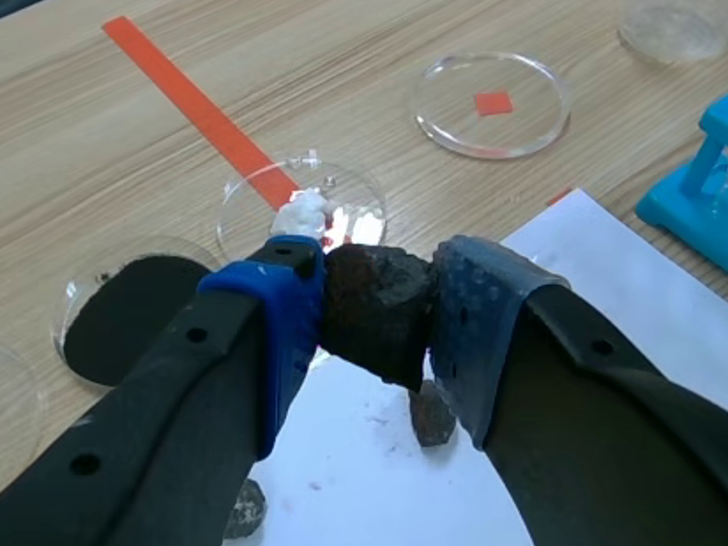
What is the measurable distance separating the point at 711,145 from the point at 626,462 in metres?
0.29

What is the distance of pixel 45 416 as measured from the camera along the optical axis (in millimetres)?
306

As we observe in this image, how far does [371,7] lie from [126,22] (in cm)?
17.7

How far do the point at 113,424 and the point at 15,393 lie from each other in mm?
270

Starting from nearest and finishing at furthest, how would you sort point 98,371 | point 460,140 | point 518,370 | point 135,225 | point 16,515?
point 16,515 < point 518,370 < point 98,371 < point 135,225 < point 460,140

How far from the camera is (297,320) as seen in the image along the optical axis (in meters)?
0.13

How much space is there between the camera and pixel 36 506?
0.07 metres

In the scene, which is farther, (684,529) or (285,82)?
(285,82)

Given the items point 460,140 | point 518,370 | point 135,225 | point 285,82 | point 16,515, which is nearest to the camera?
point 16,515

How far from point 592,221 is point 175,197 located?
8.87 inches

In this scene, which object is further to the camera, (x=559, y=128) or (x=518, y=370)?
(x=559, y=128)

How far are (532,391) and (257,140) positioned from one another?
1.078 ft

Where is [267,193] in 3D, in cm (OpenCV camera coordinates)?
(-5.4, -4.5, 38.7)

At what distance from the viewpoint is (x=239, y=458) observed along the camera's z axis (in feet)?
0.37

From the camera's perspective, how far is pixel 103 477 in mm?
73

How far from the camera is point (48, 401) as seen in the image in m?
0.31

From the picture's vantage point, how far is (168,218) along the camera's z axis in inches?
14.83

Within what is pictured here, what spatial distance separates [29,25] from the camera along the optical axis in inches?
19.19

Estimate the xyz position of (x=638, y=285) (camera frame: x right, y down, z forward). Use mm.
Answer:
(132, 6, 349)

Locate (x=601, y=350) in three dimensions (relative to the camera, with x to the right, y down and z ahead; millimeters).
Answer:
(34, 11, 104)

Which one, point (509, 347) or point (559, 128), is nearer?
point (509, 347)

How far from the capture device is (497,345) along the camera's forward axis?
0.391 ft

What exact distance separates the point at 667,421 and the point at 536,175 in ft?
1.06
